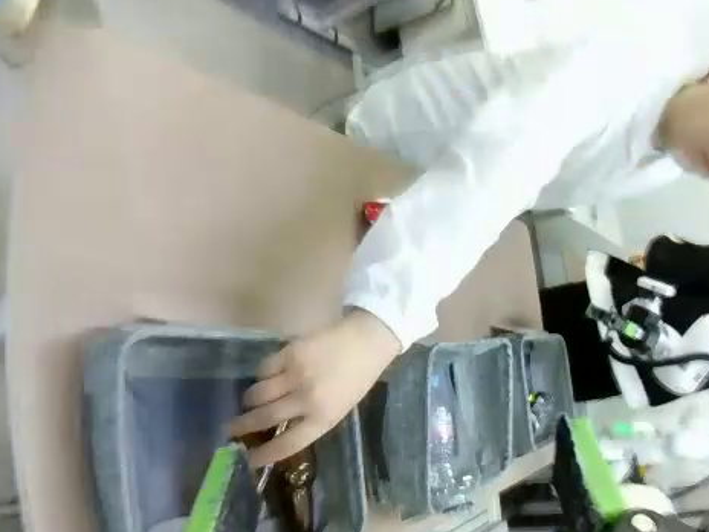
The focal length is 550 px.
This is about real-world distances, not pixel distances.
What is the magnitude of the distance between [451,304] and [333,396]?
0.546 metres

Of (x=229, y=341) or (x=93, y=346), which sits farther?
(x=229, y=341)

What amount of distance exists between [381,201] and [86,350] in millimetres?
519

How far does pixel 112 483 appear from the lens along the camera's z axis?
0.368m

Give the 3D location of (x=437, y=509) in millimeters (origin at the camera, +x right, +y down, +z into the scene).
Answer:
(103, 305, 644)

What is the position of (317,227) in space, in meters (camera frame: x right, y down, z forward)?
(-0.049, -0.051, 0.719)

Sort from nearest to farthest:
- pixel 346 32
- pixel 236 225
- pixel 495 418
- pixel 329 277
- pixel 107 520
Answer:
1. pixel 107 520
2. pixel 236 225
3. pixel 329 277
4. pixel 495 418
5. pixel 346 32

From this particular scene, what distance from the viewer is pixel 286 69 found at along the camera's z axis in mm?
2083

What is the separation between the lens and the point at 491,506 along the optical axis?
47.77 inches

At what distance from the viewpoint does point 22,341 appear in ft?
1.295

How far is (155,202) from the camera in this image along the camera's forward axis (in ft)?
1.735

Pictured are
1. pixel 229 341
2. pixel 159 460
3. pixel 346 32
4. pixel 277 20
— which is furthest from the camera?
pixel 346 32

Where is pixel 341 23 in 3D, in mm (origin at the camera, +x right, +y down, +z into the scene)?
(-68, -1138, 2439)

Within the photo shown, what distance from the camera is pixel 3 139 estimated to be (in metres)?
1.093

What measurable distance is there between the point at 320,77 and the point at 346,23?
432 mm

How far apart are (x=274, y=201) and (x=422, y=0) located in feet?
7.020

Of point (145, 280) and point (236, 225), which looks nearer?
point (145, 280)

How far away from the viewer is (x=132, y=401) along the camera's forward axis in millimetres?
457

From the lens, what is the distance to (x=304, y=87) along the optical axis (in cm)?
215.1

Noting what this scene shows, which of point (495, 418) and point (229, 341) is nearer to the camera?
point (229, 341)

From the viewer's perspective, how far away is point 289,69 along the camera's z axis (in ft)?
6.902

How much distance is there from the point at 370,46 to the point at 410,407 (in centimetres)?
231.6

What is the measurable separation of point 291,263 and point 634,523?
1.961 feet
